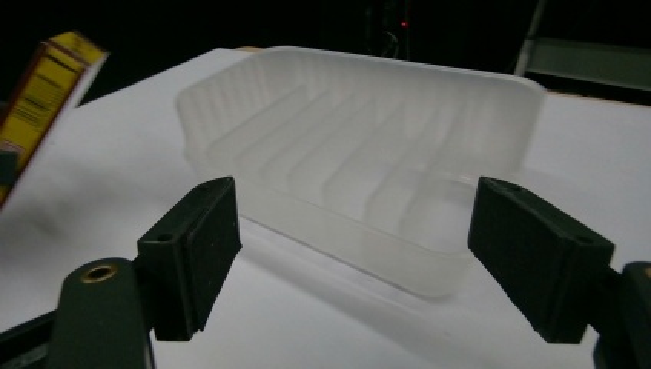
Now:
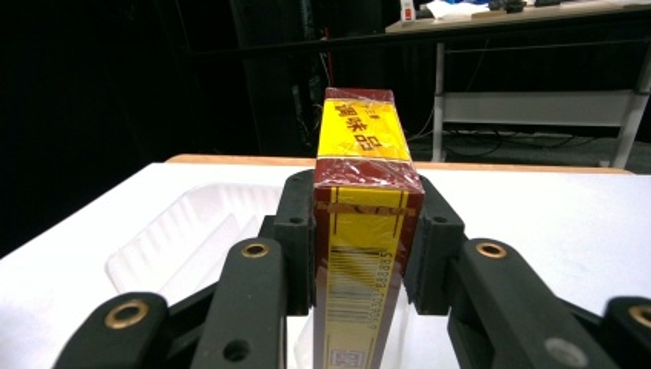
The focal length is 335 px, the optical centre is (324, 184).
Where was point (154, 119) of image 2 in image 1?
[221, 18]
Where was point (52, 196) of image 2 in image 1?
[122, 78]
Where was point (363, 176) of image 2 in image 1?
moved
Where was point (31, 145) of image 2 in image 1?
[106, 23]
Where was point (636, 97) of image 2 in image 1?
out of view
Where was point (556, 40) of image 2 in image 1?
out of view
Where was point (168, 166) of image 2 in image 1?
[232, 52]
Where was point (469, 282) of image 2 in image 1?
on the gripper
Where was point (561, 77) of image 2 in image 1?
out of view
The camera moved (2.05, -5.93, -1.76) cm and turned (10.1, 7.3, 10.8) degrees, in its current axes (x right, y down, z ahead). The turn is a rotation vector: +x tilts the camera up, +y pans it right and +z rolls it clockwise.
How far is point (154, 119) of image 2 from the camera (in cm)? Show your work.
Same point in image 1: (221, 18)
Lens distortion: small
Corrected for the turn = (221, 18) rotated by (-10.1, -7.3, -10.8) degrees = (157, 105)
Shift in y = 105 - 119 = -14 px
Pixels from centre = 105 - 184 = -79 px
Depth = (focal length * move down - pixels from centre * move ahead) / shift = (335 * (-5.93) - (-79) * (-1.76)) / (-14) = (-1986.55 - 139.04) / (-14) = -2125.59 / (-14) = 151.8 cm
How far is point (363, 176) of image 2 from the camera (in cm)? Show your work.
Same point in image 1: it moved, so can't triangulate
Depth ≈ 8.0 cm
